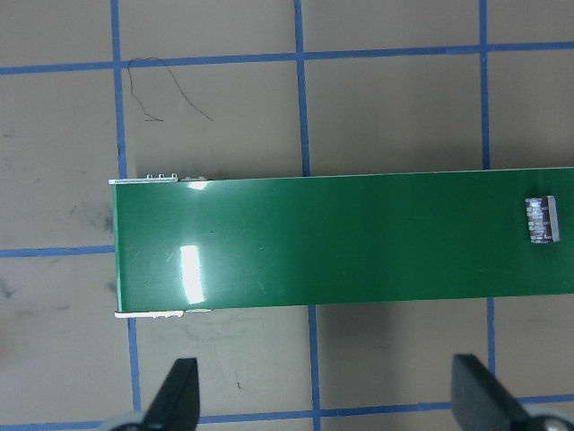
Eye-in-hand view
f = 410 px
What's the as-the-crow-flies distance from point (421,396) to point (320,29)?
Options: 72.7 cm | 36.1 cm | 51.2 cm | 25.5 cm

51.2 cm

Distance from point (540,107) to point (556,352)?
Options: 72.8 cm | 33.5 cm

33.5 cm

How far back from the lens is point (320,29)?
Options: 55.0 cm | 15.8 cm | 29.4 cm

55.0 cm

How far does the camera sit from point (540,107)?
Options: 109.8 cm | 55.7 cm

55.7 cm

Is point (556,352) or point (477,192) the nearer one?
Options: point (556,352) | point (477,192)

point (477,192)

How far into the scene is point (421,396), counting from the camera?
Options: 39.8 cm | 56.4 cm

56.4 cm

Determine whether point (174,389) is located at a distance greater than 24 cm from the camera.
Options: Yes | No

No

